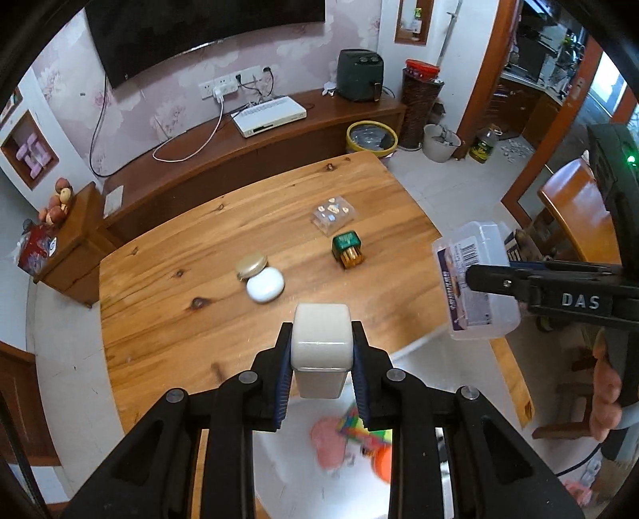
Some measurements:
<question>At what distance from the camera does the point at (x=302, y=468) appear? (Unit: millimeters) Digits only.</question>
<answer>238</answer>
<question>Check the photo: how much farther is the white round case near (x=266, y=284) than the small cream box near (x=322, y=347)? (Unit: millimeters) Digits only.</question>
<answer>236</answer>
<question>Need to know how much deeper the wooden table near (x=200, y=288) is than the point at (x=324, y=313). (Unit: millimeters) Digits only.</question>
<answer>245</answer>
<question>Check which of the point at (x=489, y=163) and the point at (x=300, y=336) is farther from the camera.</question>
<answer>point at (x=489, y=163)</answer>
<question>If I'm looking through this camera, how far away is the green-capped bottle near (x=348, y=250)? (Unit: millimeters) Digits only.</question>
<answer>343</answer>
<question>Compare the depth of the point at (x=351, y=389) and the point at (x=131, y=135); which is closer to the camera?</question>
<answer>point at (x=351, y=389)</answer>
<question>Compute the norm of the vector from the small cream box near (x=322, y=347) to the green-capped bottle near (x=348, y=250). (Unit: millimeters) Digits only.</question>
<answer>258</answer>
